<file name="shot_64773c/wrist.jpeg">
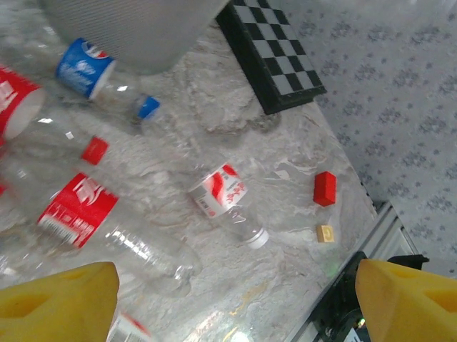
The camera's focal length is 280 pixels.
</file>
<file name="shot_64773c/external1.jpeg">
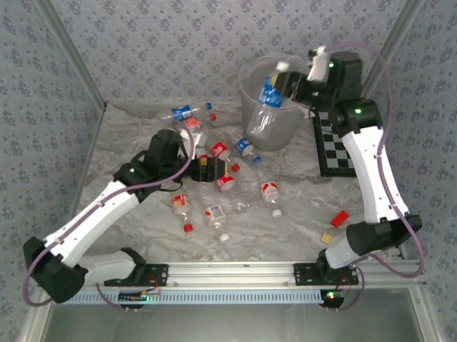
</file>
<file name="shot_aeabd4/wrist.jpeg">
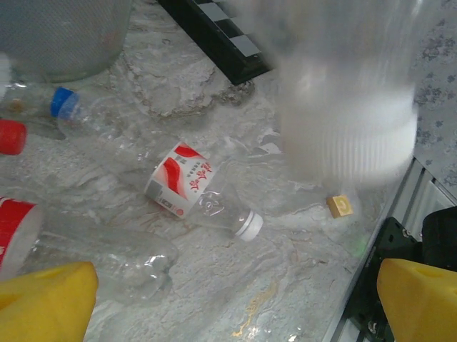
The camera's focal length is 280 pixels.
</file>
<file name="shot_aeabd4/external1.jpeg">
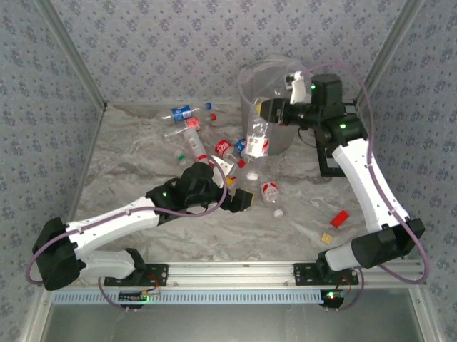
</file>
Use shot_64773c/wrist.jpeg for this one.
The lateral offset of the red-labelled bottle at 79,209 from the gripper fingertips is 5.6 in to the left.
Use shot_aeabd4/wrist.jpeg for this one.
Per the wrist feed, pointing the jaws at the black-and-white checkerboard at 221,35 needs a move up.
